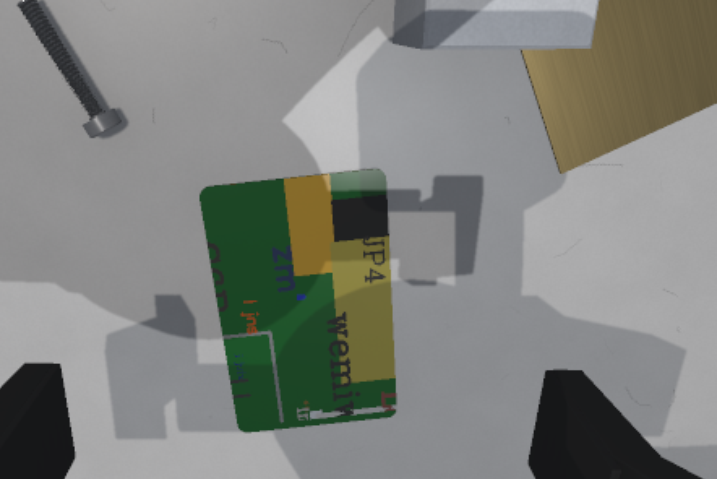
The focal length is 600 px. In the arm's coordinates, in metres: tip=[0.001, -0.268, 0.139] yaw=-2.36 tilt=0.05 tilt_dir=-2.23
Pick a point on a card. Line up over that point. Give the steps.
Card: at (304, 297)
Where the gripper would land: (292, 277)
Error right in the picture ≈ 0.003 m
Error up in the picture ≈ -0.007 m
Picture right, in the arm's axes = (cos(yaw), sin(yaw)) = (cos(-2.36), sin(-2.36)) = (-0.710, -0.704)
Picture up, in the arm's axes = (-sin(yaw), cos(yaw)) = (0.704, -0.710)
Move = error right * picture right + error up * picture up = 0.003 * (-0.710, -0.704) + (-0.007) * (0.704, -0.710) = (-0.007, 0.003) m
Target = tip + move = (0.001, -0.268) + (-0.007, 0.003) = (-0.006, -0.265) m
Distance to move = sqrt((-0.007)^2 + 0.003^2) = 0.008 m
Lined up already (within 0.02 m)? 0.008 < 0.02, so yes
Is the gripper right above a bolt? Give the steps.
Bolt: at (68, 69)
Where the gripper would land: (292, 277)
Error right in the picture ≈ -0.058 m
Error up in the picture ≈ 0.061 m
Picture right, in the arm's axes = (cos(yaw), sin(yaw)) = (cos(-2.36), sin(-2.36)) = (-0.710, -0.704)
Picture up, in the arm's axes = (-sin(yaw), cos(yaw)) = (0.704, -0.710)
Move = error right * picture right + error up * picture up = -0.058 * (-0.710, -0.704) + 0.061 * (0.704, -0.710) = (0.084, -0.002) m
Target = tip + move = (0.001, -0.268) + (0.084, -0.002) = (0.085, -0.270) m
Distance to move = sqrt(0.084^2 + (-0.002)^2) = 0.084 m
Lined up (within 0.02 m)? 0.084 >= 0.02, so no
